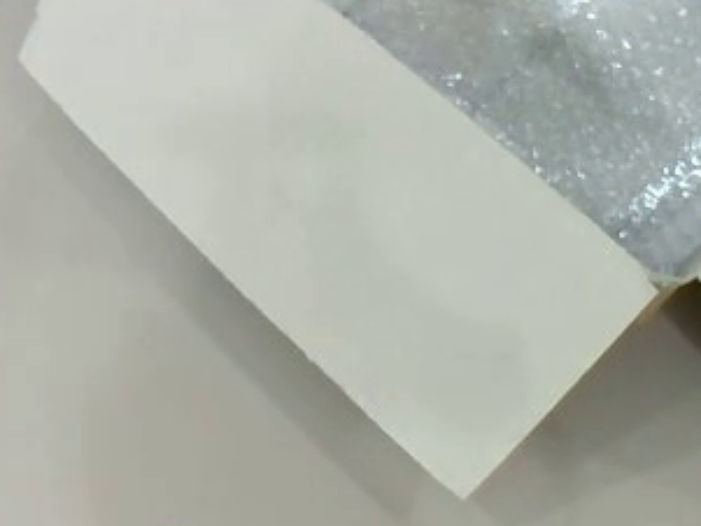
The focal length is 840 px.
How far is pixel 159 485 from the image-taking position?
409 mm

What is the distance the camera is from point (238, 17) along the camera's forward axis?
0.36 metres

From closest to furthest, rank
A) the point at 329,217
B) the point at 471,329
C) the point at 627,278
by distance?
the point at 627,278, the point at 471,329, the point at 329,217

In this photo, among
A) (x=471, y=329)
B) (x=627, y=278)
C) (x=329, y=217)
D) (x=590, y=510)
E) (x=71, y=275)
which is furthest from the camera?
(x=71, y=275)

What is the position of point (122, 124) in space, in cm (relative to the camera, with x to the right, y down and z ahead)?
(-11.2, -6.8, 40.0)

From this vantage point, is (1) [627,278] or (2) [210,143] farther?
(2) [210,143]

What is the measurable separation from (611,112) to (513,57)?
0.190 ft

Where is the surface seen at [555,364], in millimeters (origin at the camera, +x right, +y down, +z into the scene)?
(78, 38, 314)

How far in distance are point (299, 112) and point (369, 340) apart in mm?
100

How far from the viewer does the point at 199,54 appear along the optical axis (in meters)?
0.37

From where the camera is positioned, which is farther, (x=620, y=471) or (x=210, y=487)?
(x=210, y=487)

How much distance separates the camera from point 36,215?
0.45 metres

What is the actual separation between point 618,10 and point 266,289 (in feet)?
0.77

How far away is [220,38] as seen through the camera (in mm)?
368

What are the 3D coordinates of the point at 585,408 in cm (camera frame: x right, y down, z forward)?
(11.1, 6.9, 38.6)

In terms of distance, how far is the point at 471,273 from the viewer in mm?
325

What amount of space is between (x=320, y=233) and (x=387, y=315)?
1.76 inches

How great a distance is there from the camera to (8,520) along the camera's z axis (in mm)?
418

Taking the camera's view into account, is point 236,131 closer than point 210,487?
Yes

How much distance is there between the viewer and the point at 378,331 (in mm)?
346

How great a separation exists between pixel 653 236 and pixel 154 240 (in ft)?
0.83

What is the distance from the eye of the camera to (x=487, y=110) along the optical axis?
0.42 meters

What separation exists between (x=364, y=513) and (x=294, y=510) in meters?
0.03
